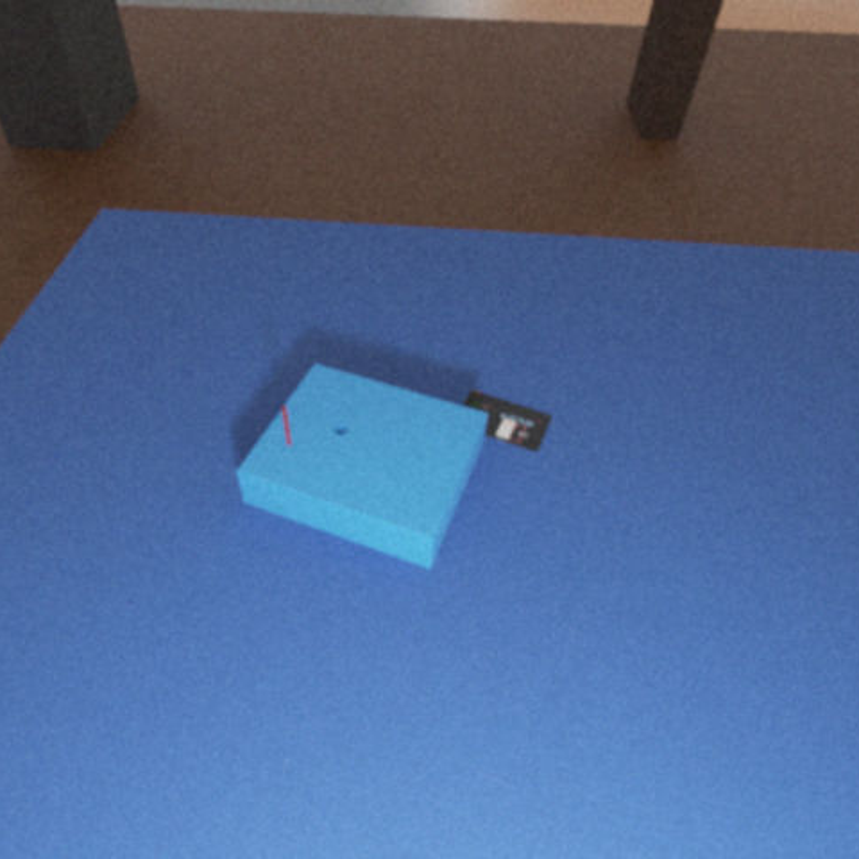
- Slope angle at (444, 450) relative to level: 0 deg
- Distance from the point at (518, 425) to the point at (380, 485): 17.8 centimetres
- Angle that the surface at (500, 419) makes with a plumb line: 90 deg
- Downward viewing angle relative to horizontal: 47 deg
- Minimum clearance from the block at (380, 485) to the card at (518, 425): 1.3 centimetres
